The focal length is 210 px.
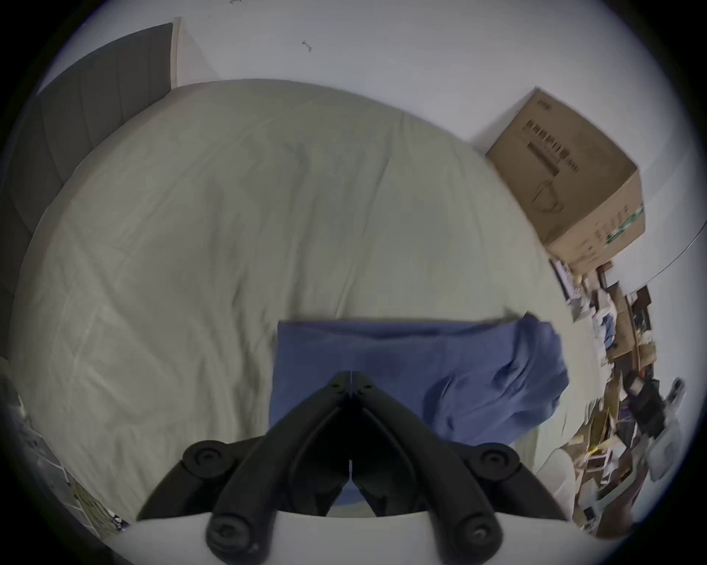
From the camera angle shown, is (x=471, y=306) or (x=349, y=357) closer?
(x=349, y=357)

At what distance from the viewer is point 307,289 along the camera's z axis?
20.9cm

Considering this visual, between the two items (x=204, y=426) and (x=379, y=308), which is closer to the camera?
(x=204, y=426)

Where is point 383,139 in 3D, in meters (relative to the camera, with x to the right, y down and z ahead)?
(0.074, -0.362, 0.442)

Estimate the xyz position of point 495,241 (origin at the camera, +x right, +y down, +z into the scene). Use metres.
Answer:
(0.294, -0.087, 0.365)

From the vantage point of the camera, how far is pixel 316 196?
27.5cm

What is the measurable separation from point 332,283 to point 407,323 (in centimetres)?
9.2

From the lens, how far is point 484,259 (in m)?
0.322

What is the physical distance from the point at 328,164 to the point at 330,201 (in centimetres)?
10.0

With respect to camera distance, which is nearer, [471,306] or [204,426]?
[204,426]

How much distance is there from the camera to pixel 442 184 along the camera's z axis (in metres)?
0.406

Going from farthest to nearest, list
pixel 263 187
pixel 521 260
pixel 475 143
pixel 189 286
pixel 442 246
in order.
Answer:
pixel 475 143
pixel 521 260
pixel 442 246
pixel 263 187
pixel 189 286

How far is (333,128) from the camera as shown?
0.405 metres

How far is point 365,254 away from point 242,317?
0.507 ft

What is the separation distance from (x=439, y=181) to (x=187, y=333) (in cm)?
51.1

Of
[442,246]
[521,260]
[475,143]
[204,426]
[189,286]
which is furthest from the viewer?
[475,143]

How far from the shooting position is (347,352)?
0.599ft

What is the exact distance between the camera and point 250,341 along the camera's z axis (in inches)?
6.67

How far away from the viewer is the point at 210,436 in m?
0.119

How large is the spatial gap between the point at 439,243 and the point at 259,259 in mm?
253

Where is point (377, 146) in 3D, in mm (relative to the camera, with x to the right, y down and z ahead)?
(53, -313, 408)

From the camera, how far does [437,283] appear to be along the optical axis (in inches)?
10.30

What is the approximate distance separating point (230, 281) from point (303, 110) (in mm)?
538
